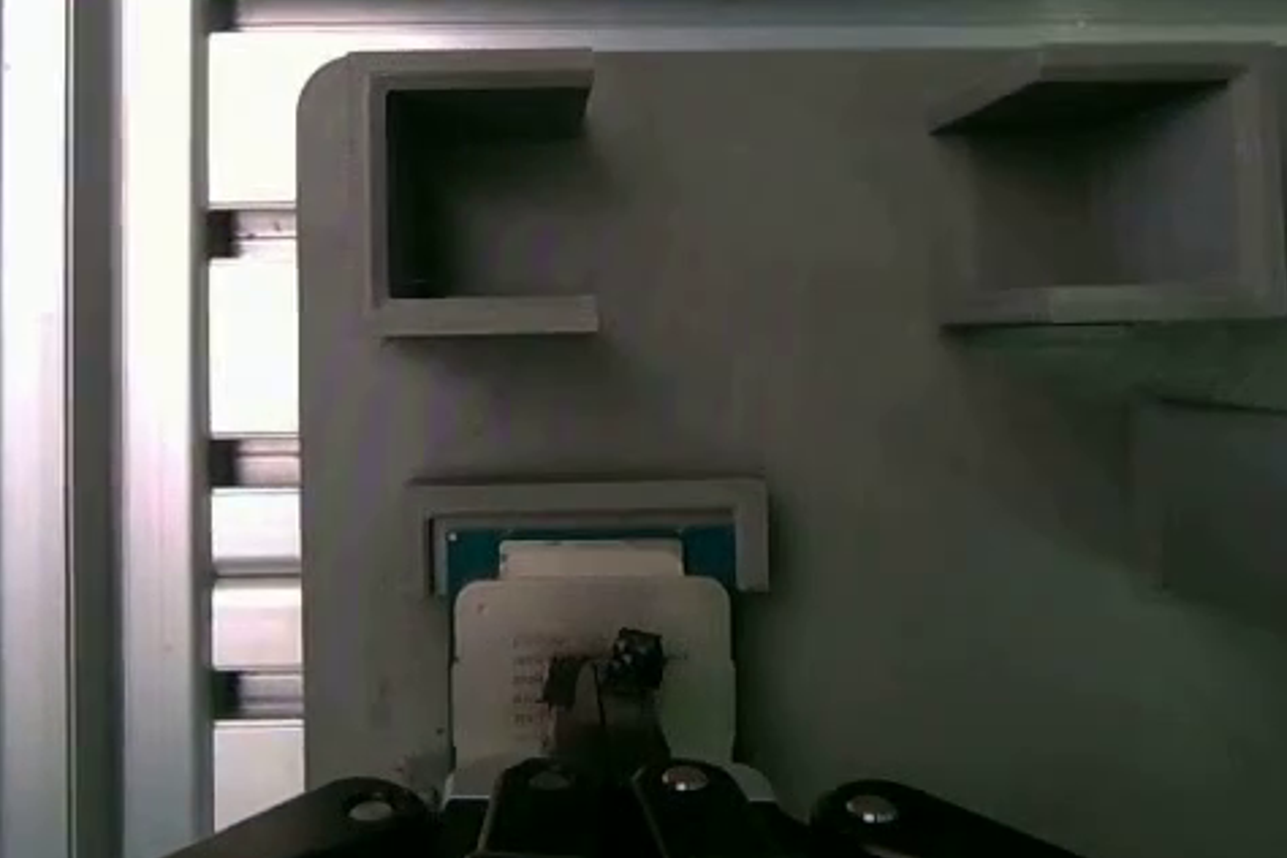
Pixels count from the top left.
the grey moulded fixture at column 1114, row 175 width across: 4.9 centimeters
